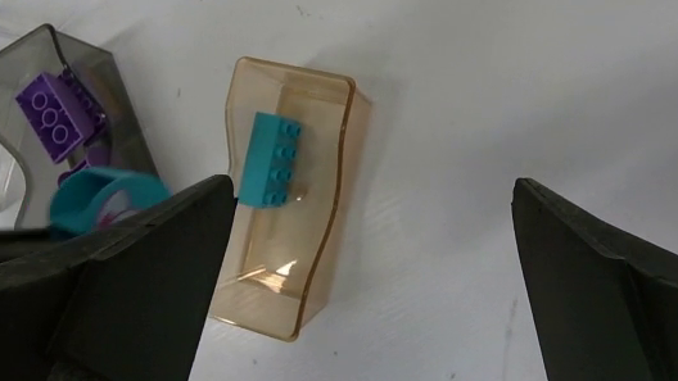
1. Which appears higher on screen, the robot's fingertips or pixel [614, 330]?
In the picture, the robot's fingertips appear higher than pixel [614, 330].
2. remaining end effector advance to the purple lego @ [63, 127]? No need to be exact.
145 mm from the fingertips.
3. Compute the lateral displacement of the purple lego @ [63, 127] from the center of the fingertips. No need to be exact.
Approximately 229 mm left.
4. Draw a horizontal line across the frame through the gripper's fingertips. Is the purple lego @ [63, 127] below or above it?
The purple lego @ [63, 127] appears above the gripper's fingertips in the frame.
